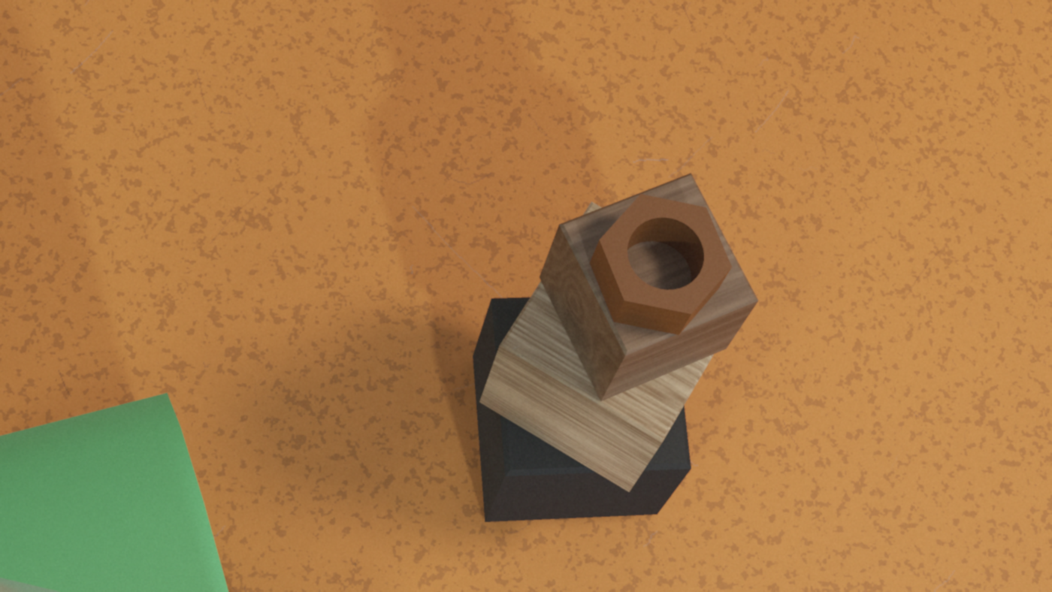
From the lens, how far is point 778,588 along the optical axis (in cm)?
55.9

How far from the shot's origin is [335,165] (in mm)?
588

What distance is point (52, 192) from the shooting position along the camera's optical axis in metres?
0.573

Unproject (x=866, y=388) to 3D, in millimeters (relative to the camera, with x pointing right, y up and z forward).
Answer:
(99, -27, 584)

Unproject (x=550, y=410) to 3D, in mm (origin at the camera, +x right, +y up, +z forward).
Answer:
(6, -28, 493)

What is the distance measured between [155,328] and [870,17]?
242 mm

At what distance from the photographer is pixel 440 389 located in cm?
56.7

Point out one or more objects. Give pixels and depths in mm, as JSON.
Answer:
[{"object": "nut", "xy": [675, 233], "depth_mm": 445}]

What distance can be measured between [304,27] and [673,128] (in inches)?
4.53

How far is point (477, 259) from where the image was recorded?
0.583 meters

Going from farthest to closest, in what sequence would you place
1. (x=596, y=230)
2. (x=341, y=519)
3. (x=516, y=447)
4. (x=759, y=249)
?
(x=759, y=249), (x=341, y=519), (x=516, y=447), (x=596, y=230)

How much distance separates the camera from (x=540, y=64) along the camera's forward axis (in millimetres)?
609

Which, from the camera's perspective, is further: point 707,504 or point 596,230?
point 707,504

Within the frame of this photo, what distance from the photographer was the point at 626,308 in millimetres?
435

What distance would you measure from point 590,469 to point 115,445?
0.163m

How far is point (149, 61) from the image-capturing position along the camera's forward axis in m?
0.592

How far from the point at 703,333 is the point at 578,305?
0.029 m

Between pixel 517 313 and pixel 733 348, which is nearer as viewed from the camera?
pixel 517 313
